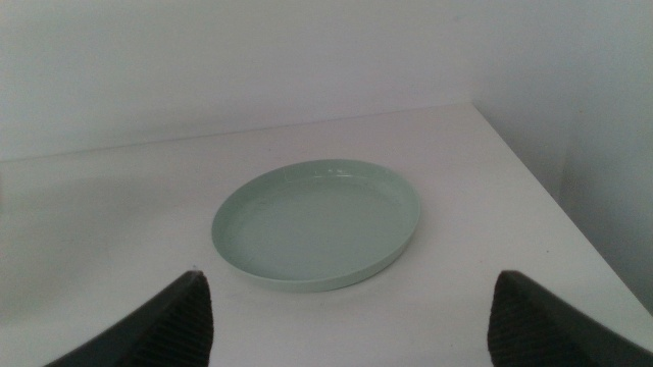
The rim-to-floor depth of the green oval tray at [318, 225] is 17 mm.
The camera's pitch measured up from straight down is 59 degrees.
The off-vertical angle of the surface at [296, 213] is 88 degrees.
